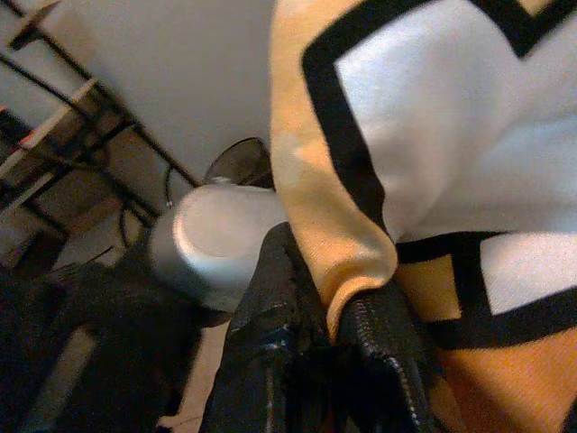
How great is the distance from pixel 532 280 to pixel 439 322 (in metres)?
0.021

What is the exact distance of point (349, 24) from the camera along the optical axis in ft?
0.207

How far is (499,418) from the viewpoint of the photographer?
0.236 feet

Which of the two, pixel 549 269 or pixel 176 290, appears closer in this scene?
pixel 549 269

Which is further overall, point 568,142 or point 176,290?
point 176,290

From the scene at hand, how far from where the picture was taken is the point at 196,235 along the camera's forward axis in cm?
24.1

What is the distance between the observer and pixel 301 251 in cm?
7.2

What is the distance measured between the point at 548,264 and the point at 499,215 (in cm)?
1.4

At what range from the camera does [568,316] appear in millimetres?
70

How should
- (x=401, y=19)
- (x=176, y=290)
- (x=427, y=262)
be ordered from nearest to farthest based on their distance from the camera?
(x=401, y=19), (x=427, y=262), (x=176, y=290)

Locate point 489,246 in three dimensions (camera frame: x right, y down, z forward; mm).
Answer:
(45, 7, 79)

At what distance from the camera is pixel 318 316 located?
0.212 ft

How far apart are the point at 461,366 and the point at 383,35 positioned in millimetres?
67

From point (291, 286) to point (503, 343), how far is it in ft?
0.153

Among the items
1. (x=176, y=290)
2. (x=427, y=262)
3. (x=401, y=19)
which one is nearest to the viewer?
(x=401, y=19)

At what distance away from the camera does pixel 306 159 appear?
6.9cm

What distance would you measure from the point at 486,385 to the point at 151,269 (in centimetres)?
21.3

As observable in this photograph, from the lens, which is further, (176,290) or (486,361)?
(176,290)

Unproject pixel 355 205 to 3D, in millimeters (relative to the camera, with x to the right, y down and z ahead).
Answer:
(12, -1, 66)

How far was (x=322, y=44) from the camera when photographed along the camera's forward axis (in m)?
0.065

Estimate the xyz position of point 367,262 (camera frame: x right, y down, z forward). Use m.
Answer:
(0.015, 0.009, 0.066)

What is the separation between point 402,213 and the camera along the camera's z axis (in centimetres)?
7.2

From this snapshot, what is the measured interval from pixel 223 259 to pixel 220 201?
1.83 inches
